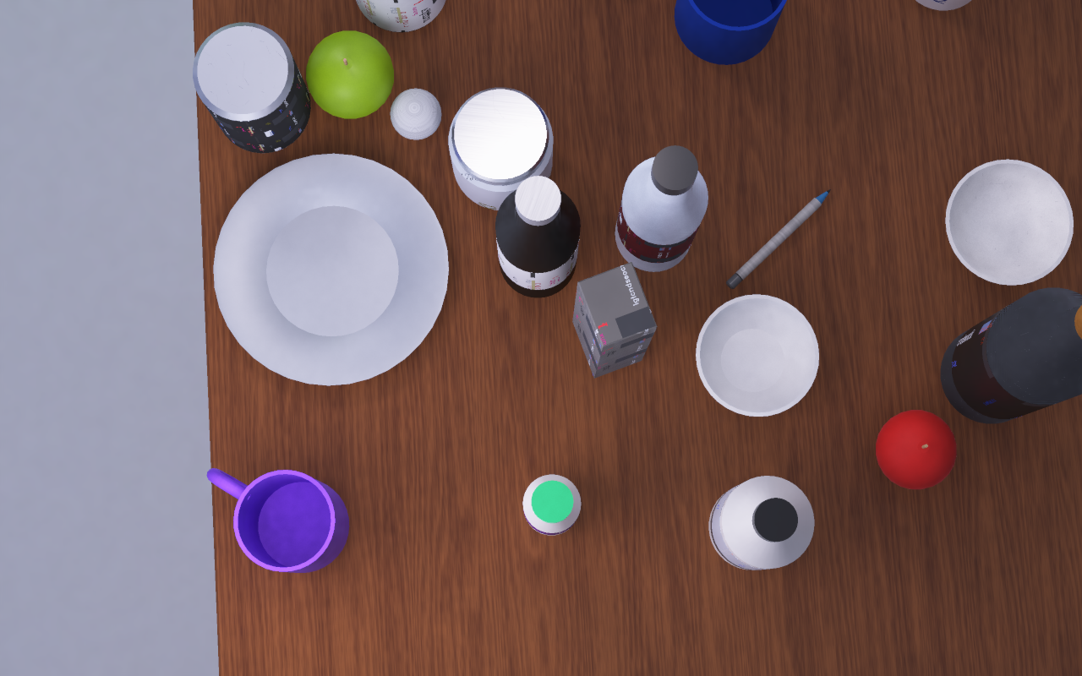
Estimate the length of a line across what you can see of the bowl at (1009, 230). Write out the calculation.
True span ~ 9.7 cm
Opposite edges: (1009, 160), (1009, 285)
Span in pixels = 285 - 160 = 125 px
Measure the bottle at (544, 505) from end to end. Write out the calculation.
True span ~ 4.1 cm
Opposite edges: (523, 505), (580, 505)
Span in pixels = 580 - 523 = 57 px
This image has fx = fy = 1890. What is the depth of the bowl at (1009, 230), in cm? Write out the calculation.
Depth = focal length * true span / span in pixels = 1890 * 9.7 / 125 = 146.7 cm
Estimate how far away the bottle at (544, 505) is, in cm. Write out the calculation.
Depth = focal length * true span / span in pixels = 1890 * 4.1 / 57 = 135.9 cm
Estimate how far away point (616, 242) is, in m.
1.46
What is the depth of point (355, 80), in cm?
141.9
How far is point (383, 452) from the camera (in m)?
1.44
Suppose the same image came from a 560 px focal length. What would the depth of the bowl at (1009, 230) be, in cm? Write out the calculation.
Depth = focal length * true span / span in pixels = 560 * 9.7 / 125 = 43.5 cm
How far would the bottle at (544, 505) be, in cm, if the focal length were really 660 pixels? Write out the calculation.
Depth = focal length * true span / span in pixels = 660 * 4.1 / 57 = 47.5 cm
